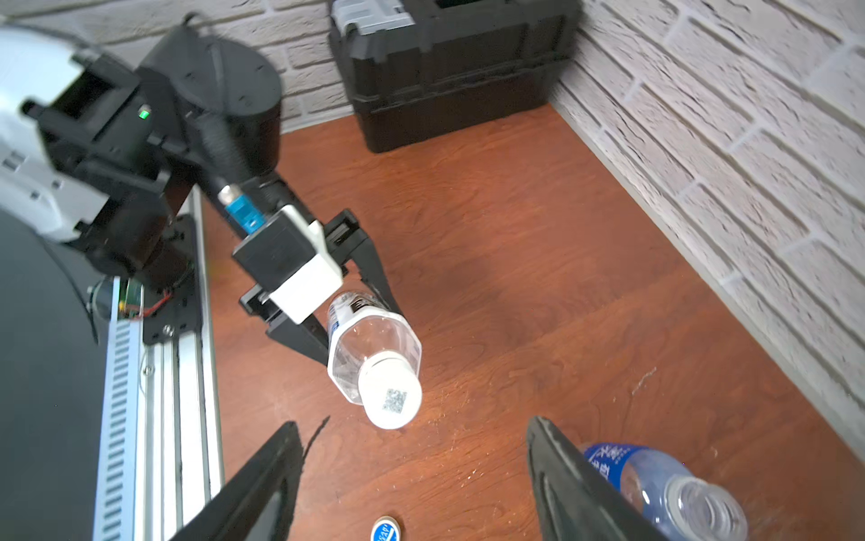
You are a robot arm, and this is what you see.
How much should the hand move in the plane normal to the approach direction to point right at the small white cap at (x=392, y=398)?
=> left by 1.3 cm, then down by 3.2 cm
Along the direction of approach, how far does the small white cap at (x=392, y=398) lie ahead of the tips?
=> around 4.3 cm
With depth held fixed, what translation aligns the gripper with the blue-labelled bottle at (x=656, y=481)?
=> right by 15.9 cm, then down by 12.3 cm
